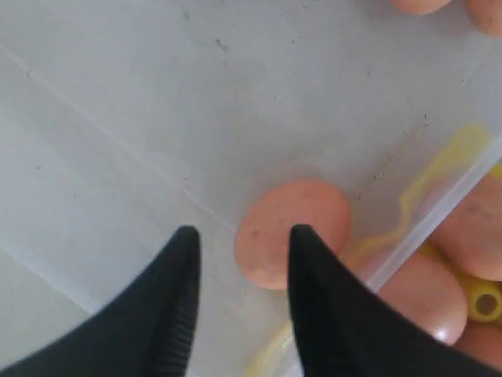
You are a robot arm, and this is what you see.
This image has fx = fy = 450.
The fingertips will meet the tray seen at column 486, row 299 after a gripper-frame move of ten centimetres right, six centimetres down and five centimetres forward.
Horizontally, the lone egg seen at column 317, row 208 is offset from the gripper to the right.
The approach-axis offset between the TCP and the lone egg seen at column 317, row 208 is eight centimetres.
